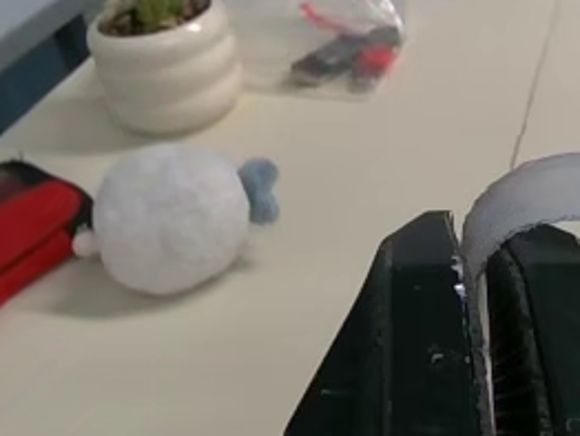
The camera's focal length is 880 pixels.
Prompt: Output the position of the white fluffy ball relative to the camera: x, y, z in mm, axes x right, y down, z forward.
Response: (-102, 24, 422)

